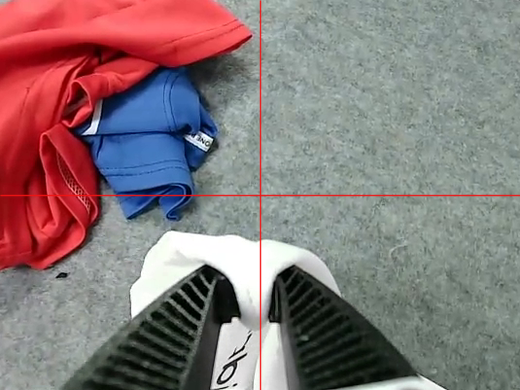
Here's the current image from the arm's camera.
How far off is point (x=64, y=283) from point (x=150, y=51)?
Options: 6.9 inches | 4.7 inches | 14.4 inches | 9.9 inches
6.9 inches
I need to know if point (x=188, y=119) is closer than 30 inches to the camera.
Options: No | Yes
Yes
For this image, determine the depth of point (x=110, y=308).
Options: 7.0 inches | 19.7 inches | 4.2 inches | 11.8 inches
11.8 inches
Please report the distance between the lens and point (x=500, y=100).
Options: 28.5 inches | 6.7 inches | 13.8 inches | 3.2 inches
13.8 inches
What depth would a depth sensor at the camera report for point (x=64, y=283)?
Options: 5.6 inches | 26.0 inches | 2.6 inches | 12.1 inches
12.1 inches
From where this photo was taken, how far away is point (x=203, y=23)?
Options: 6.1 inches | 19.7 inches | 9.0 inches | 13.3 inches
13.3 inches
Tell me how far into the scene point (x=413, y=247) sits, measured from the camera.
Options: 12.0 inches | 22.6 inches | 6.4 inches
12.0 inches
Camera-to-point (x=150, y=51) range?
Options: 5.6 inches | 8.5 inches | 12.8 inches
12.8 inches
